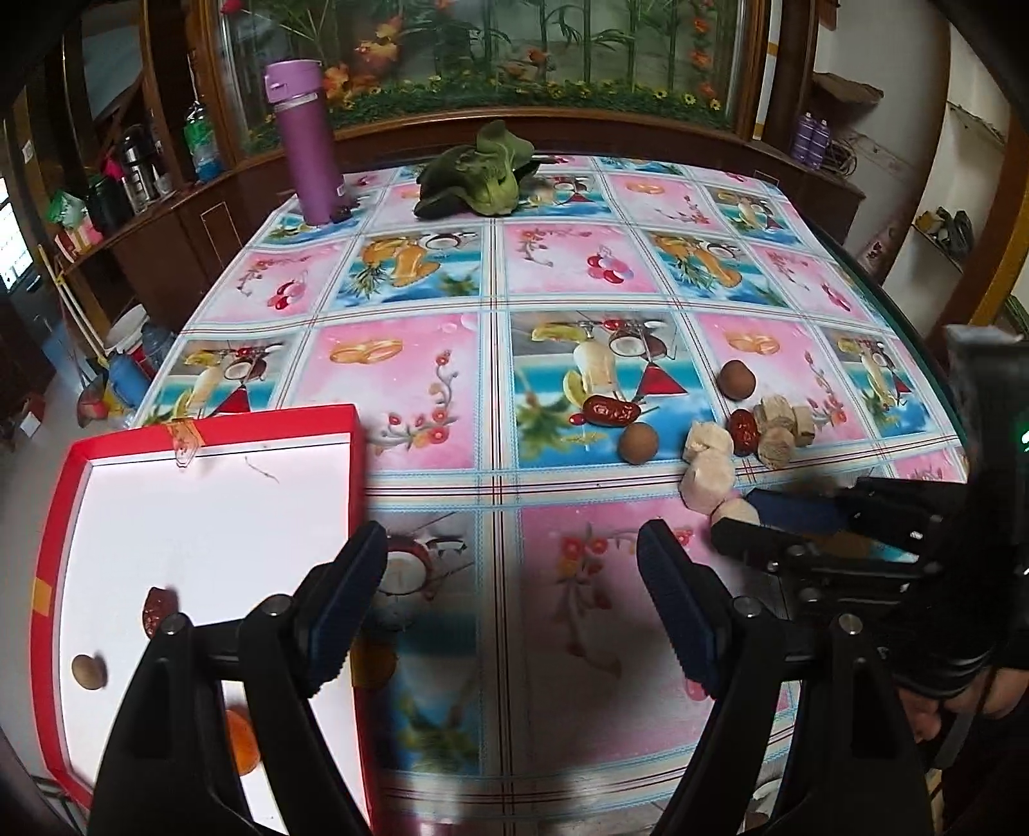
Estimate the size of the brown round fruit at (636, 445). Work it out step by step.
True span: about 2.1 cm
Endpoints: (625, 460), (651, 427)
Span in the image = sqrt((651 - 625)^2 + (460 - 427)^2) = 42 px
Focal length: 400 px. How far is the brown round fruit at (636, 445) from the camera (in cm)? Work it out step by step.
Depth = focal length * true span / span in the image = 400 * 2.1 / 42 = 20.0 cm
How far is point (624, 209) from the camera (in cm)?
38.4
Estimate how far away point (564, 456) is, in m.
0.20
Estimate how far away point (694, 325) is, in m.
0.26
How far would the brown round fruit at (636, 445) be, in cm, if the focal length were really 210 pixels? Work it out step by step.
Depth = focal length * true span / span in the image = 210 * 2.1 / 42 = 10.5 cm
